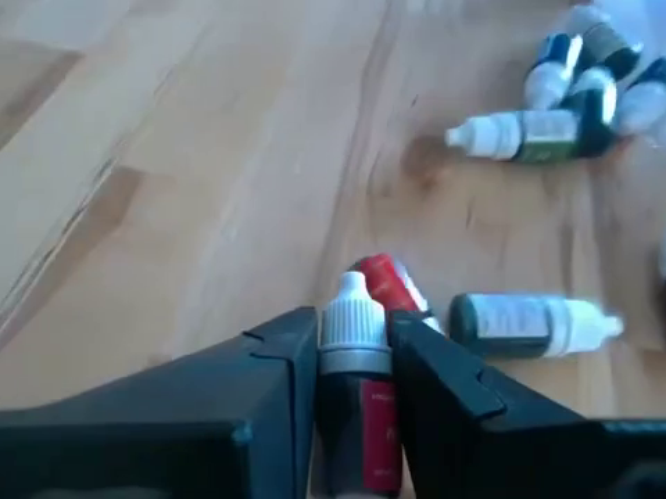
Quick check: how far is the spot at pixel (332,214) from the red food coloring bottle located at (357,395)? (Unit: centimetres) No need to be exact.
9 centimetres.
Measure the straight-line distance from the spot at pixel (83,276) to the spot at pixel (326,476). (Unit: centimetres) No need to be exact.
10 centimetres.
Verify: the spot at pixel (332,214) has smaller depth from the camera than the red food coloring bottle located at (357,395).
No.
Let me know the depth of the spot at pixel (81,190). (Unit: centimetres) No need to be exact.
16 centimetres.
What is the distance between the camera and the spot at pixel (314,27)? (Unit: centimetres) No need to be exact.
22 centimetres.
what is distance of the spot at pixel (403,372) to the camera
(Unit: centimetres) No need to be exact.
9 centimetres.
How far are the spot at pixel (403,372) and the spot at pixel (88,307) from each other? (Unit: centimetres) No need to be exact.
10 centimetres.
